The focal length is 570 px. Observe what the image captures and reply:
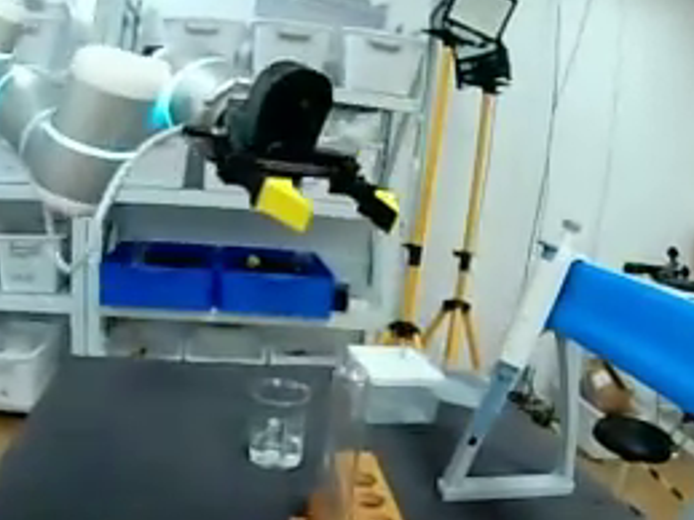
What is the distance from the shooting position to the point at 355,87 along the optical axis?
1991 mm

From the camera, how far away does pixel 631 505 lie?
1875mm

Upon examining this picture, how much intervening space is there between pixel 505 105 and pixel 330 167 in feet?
7.841

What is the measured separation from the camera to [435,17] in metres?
1.807

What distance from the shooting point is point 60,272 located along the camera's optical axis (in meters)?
1.951

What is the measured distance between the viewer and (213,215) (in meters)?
2.467

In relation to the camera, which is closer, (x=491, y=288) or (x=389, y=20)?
(x=389, y=20)

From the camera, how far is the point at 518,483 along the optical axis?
56.9 cm

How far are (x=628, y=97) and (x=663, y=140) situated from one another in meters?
0.347

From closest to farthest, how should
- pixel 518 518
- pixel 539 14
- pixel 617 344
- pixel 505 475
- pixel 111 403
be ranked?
1. pixel 617 344
2. pixel 518 518
3. pixel 505 475
4. pixel 111 403
5. pixel 539 14

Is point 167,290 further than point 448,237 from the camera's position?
No

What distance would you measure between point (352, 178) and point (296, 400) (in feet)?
0.821

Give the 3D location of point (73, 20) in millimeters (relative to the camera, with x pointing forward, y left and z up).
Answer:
(1899, 1039, 985)

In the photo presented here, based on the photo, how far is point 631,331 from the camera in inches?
15.48

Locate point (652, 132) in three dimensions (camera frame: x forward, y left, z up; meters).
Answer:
(2.859, -1.734, 0.790)

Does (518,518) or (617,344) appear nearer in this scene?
(617,344)

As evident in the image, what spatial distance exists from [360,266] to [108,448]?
2102mm

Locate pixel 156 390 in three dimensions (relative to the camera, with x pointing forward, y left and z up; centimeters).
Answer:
(74.2, 26.6, -17.6)

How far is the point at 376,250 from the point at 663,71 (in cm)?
205.6

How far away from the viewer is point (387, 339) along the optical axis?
2059 mm

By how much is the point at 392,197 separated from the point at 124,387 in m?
0.493

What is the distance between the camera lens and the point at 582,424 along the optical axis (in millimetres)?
2371

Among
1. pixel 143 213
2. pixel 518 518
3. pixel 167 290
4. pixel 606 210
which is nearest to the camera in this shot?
pixel 518 518
